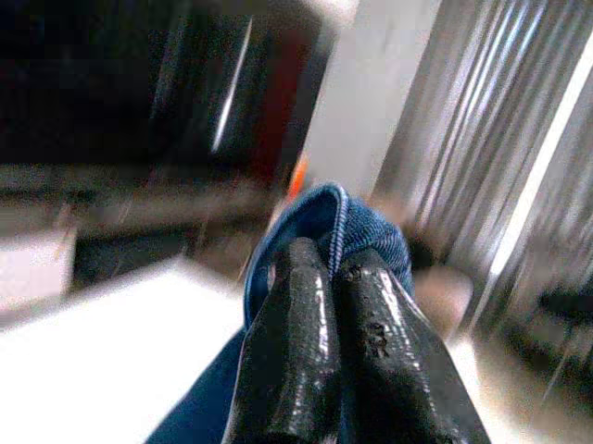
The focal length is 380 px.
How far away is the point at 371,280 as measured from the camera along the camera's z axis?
2.80 inches

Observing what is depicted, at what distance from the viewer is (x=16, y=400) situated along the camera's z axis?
39.1 cm

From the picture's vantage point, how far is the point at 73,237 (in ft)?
3.463
